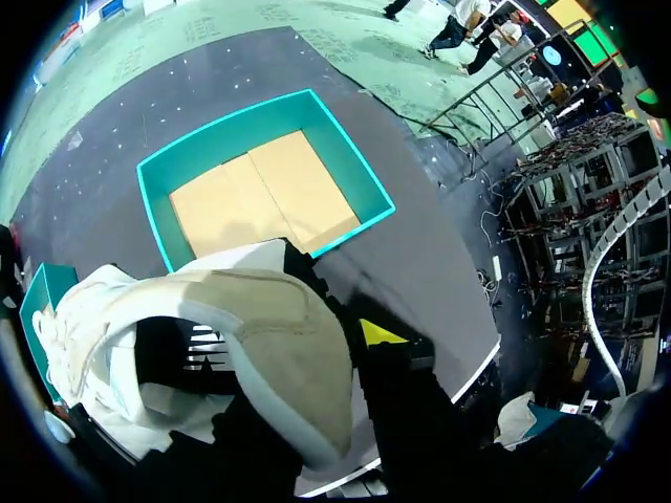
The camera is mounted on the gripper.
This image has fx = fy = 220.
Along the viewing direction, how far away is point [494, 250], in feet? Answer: 5.7 ft
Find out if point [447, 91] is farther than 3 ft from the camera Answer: yes
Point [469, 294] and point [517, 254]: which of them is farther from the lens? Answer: point [517, 254]
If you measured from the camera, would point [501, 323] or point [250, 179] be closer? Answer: point [250, 179]
